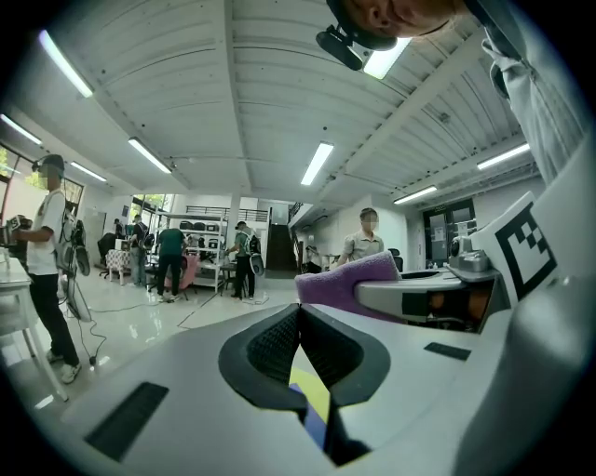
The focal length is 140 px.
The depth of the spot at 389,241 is 3.73 m.
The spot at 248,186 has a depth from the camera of 3.69 m.
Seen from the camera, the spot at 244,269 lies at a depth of 2.86 m.
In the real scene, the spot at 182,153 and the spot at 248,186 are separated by 1.84 m, point to point.
